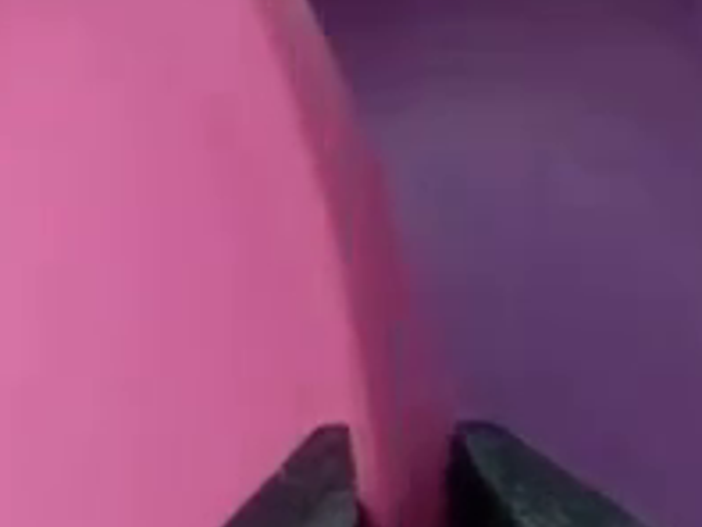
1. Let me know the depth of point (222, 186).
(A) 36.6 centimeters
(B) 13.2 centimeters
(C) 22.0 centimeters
(B)
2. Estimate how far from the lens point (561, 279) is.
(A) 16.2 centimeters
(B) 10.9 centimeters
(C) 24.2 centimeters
(A)
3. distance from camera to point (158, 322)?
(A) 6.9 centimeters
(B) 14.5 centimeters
(B)
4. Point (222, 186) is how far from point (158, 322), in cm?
2.3 centimeters
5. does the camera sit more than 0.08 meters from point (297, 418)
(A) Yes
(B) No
(A)
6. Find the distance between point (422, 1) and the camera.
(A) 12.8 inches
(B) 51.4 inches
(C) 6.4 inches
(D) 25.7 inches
(C)
